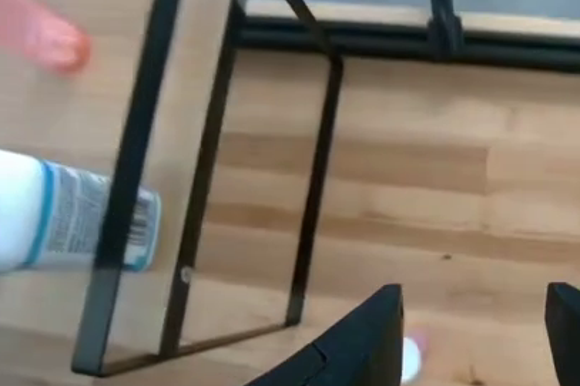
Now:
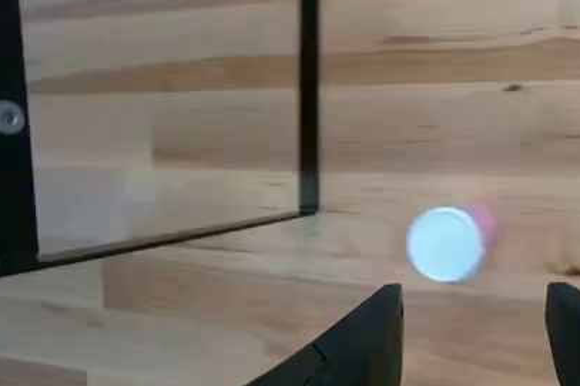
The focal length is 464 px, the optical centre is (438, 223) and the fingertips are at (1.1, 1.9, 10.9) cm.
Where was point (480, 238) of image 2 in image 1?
[424, 358]
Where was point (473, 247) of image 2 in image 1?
[419, 363]
